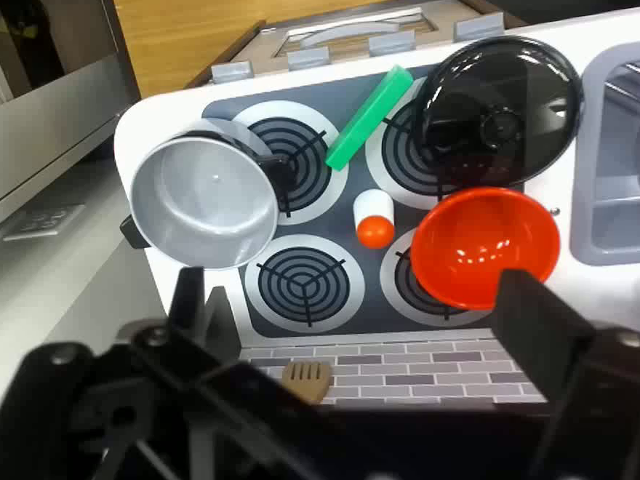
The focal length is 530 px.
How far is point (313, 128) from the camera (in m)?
0.46
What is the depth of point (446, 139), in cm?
42.8
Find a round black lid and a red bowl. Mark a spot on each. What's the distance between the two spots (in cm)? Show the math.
Round black lid: pixel (500, 97), depth ~ 40.6 cm
Red bowl: pixel (487, 233), depth ~ 44.5 cm
Offset across the image ~ 10.5 cm
Depth offset = 44.5 - 40.6 = 3.9 cm
Straight-line distance = sqrt(offset across the image**2 + depth offset**2) = sqrt(10.5**2 + 3.9**2) = 11.2 cm
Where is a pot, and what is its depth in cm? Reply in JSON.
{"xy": [212, 180], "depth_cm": 49.9}
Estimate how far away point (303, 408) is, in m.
0.09
